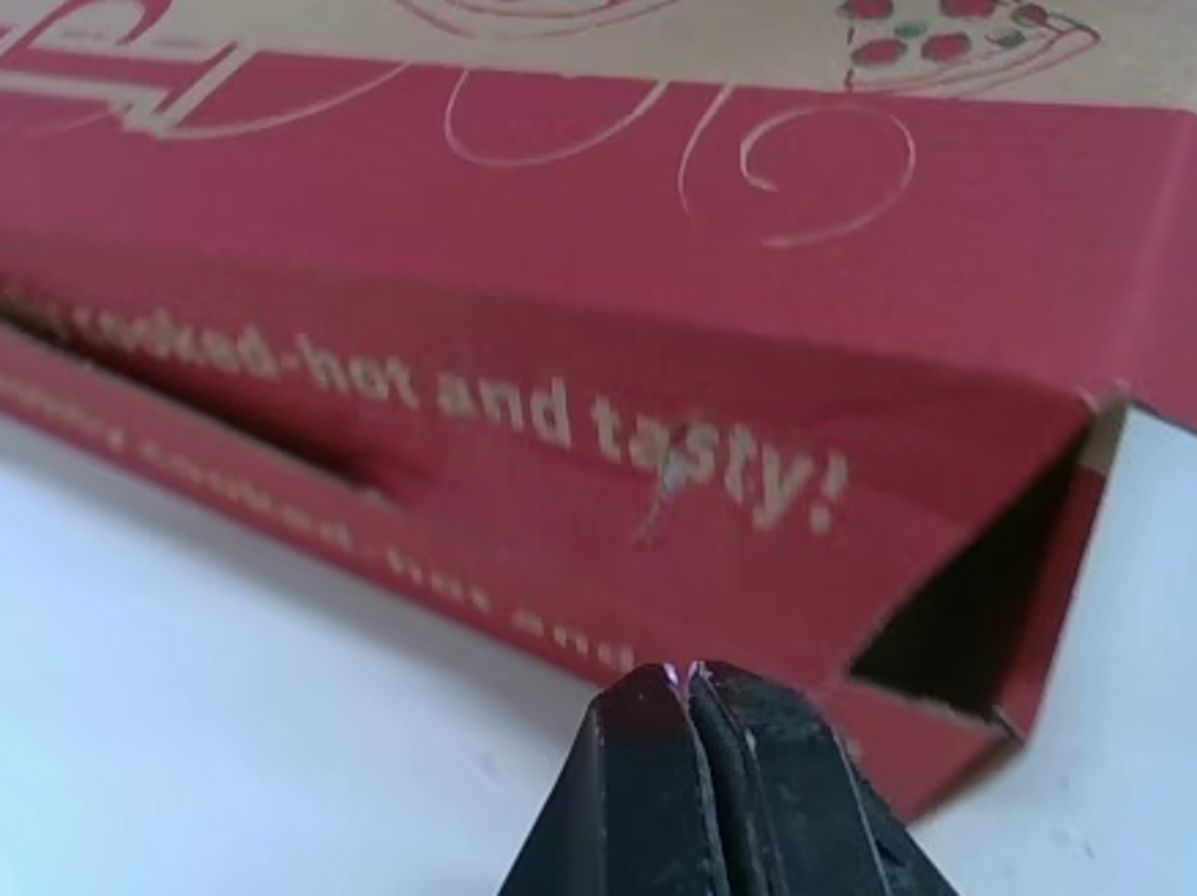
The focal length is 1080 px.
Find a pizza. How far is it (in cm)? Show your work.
Location: (930, 28)
Edges: (843, 16), (1067, 16)
Size in pixels = 1067 - 843 = 224 px
True size ≈ 2.8 cm
Depth = focal length × true size / size in pixels = 1080 × 2.8 / 224 = 13.5 cm
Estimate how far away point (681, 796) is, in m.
0.071
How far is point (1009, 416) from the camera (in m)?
0.101
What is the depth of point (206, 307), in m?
0.147
